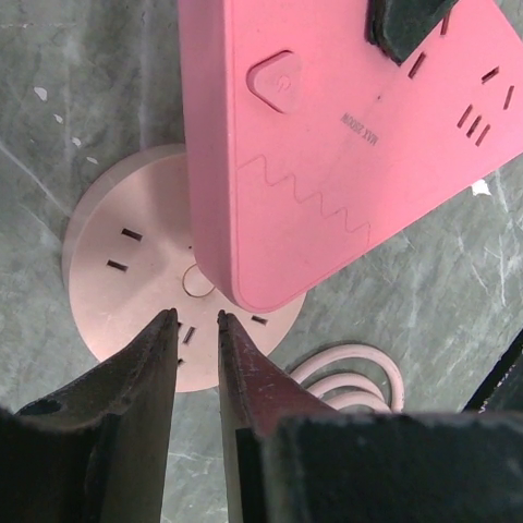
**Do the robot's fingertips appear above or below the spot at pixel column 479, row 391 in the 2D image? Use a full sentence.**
The robot's fingertips appear above the spot at pixel column 479, row 391 in the 2D image.

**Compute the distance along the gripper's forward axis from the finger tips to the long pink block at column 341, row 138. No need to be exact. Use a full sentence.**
For the fingertips to be even with the long pink block at column 341, row 138, the arm must advance 30 mm.

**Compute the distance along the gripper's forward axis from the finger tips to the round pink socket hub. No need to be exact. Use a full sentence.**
For the fingertips to be even with the round pink socket hub, the arm must advance 27 mm.

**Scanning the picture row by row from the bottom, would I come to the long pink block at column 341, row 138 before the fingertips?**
No.

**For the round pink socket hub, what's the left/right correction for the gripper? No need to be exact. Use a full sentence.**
Seen from the wrist camera, the round pink socket hub is offset from the fingertips by 26 mm left.

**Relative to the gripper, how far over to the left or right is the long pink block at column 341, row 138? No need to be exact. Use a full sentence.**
I need to move sideways to line up with the long pink block at column 341, row 138, and the move is 41 mm right.

